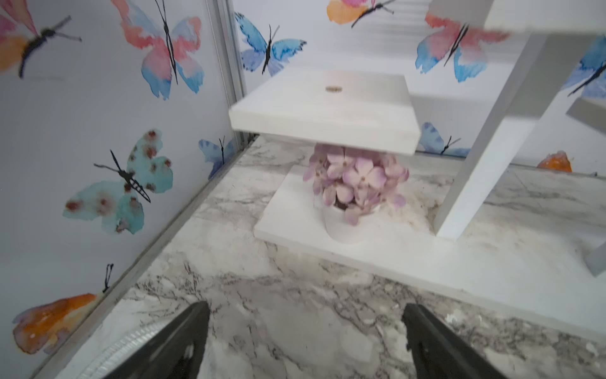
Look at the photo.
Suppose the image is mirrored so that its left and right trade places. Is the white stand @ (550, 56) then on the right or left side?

left

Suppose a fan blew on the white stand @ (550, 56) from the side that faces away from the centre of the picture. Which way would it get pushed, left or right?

left

